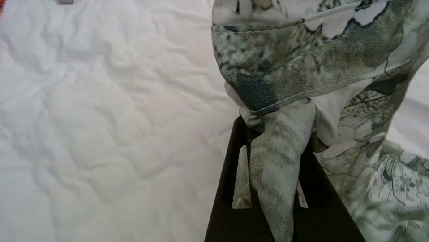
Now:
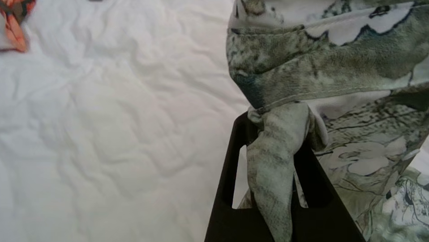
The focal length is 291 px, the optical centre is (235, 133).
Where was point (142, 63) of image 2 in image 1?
[117, 65]
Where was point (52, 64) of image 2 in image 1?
[23, 72]
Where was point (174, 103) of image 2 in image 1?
[151, 103]
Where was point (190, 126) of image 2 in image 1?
[168, 127]
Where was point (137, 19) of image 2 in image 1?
[110, 21]
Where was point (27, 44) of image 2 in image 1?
out of view
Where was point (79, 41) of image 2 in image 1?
[51, 47]
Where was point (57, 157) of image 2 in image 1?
[32, 166]
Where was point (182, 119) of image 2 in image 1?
[160, 119]
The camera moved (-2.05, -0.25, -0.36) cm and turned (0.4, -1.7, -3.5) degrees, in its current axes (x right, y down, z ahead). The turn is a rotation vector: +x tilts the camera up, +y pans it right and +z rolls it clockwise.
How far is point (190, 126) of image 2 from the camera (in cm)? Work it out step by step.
In image 1: (168, 127)
Lens distortion: small
Corrected for the turn = (168, 127) rotated by (-0.4, 1.7, 3.5) degrees = (177, 125)
Parallax in x = 177 - 190 = -13 px
Pixels from centre = 177 - 235 = -58 px
Depth = (focal length * move right - pixels from centre * move ahead) / parallax = (291 * (-2.05) - (-58) * (-0.36)) / (-13) = (-596.55 - 20.88) / (-13) = -617.43 / (-13) = 47.5 cm
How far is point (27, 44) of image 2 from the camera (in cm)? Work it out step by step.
In image 1: out of view, so can't triangulate
Estimated depth ~ 55.5 cm
